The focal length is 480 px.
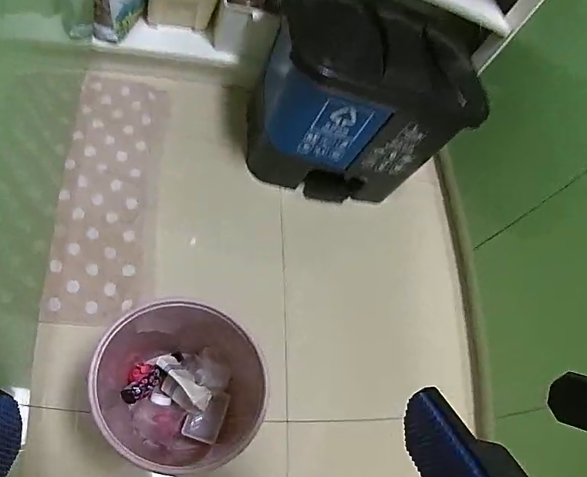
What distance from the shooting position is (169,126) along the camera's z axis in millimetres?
1011

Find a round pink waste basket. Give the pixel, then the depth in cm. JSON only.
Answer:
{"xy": [109, 423], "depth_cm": 48.7}

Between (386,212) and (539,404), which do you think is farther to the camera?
(386,212)

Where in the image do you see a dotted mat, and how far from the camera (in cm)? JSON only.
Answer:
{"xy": [109, 206], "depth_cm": 87.8}

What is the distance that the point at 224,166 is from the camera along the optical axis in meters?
1.017

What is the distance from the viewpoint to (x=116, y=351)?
1.841ft

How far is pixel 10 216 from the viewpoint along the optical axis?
0.448 m

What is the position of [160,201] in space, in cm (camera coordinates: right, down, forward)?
(-26.5, -7.5, 92.3)

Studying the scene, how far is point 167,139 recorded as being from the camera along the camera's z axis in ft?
3.266

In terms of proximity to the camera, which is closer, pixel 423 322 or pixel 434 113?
pixel 434 113

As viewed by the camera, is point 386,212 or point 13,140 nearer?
point 13,140

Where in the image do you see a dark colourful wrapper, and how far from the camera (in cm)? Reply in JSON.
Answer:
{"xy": [141, 386], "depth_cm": 65.3}

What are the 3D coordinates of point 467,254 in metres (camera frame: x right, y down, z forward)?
(0.429, 0.034, 1.115)

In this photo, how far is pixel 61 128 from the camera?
2.451 ft

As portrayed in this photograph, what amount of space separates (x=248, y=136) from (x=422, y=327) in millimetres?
575

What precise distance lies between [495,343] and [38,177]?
3.111 feet

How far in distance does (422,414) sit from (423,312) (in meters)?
0.989

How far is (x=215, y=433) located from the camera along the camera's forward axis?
0.653 m

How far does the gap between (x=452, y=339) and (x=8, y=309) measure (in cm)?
92.1

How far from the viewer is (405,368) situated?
3.185 ft
